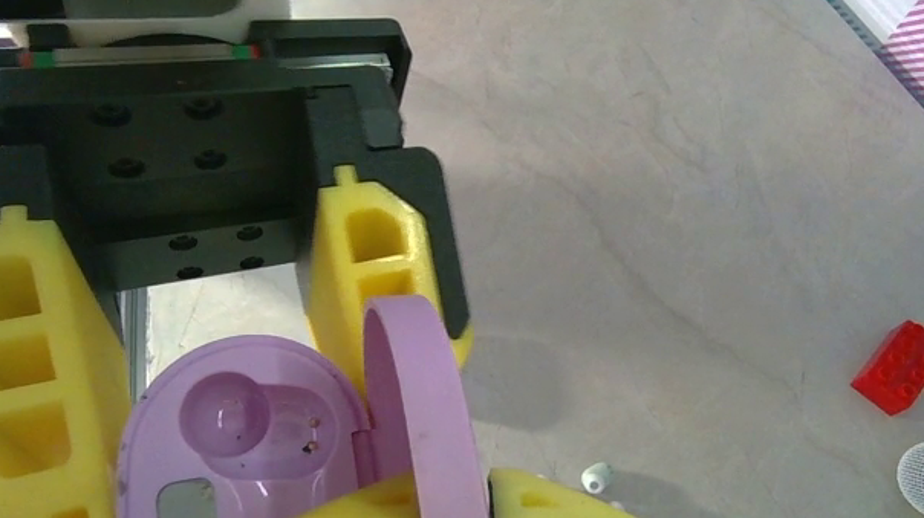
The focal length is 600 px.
Prompt: Cropping steadily from the left border, which object starts losing pixels first: the upright lid seen at (x=424, y=442) or the tiny whitish earbud seen at (x=592, y=479)? Answer in JSON.
Response: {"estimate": "the upright lid"}

Prompt: If a sonar at the camera pinged, whose echo would come back first, the upright lid seen at (x=424, y=442) or the tiny whitish earbud seen at (x=592, y=479)? Answer in JSON.
Response: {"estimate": "the upright lid"}

Prompt: From the wrist camera's view, if the gripper slides right, is it moving away from or toward the tiny whitish earbud seen at (x=592, y=479)? Answer in JSON.
Response: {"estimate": "toward"}

Prompt: Towing the tiny whitish earbud seen at (x=592, y=479) and the upright lid seen at (x=424, y=442) away from the lens together, is the upright lid seen at (x=424, y=442) the trailing one? Answer in JSON.
Response: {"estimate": "yes"}

